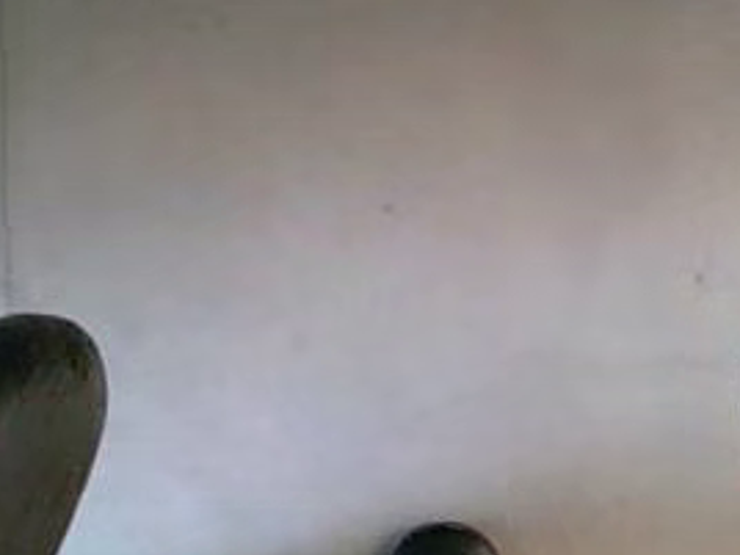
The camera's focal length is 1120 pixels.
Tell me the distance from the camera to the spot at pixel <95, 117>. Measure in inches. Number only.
26
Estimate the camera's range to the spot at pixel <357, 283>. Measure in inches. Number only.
25
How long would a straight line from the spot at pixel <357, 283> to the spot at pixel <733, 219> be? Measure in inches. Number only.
8
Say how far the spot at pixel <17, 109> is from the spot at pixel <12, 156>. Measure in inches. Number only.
1
